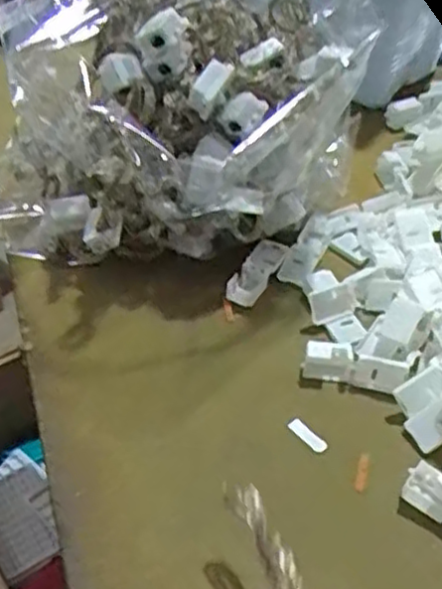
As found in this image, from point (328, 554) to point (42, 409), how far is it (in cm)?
16.5

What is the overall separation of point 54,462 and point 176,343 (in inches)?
4.02

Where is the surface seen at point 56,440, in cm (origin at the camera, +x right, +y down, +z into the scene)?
(-8.6, 7.6, 36.4)

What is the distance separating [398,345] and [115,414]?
161mm

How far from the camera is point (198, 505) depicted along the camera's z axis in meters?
0.34

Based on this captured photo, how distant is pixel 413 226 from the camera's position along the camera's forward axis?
1.494 ft

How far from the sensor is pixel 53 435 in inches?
14.41

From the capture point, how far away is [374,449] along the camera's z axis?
14.24 inches

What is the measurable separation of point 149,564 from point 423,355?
19.0 centimetres

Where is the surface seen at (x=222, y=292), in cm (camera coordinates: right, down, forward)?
(0.1, -0.1, 43.5)

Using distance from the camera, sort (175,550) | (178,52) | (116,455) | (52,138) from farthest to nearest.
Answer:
(52,138)
(178,52)
(116,455)
(175,550)

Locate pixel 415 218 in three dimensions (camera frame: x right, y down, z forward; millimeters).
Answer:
(122, -48, 462)

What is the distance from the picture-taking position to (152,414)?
0.38 meters

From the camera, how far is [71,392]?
15.20 inches

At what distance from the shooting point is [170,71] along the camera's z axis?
40.4cm

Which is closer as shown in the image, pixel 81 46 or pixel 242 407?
pixel 242 407

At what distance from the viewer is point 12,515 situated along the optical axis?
902 mm

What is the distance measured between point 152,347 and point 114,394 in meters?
0.04

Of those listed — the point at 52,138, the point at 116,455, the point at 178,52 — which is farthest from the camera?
the point at 52,138

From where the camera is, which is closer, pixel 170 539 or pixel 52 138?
pixel 170 539

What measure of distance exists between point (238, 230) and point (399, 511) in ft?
0.63

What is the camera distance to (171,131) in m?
0.41

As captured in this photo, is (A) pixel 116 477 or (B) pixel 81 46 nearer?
(A) pixel 116 477
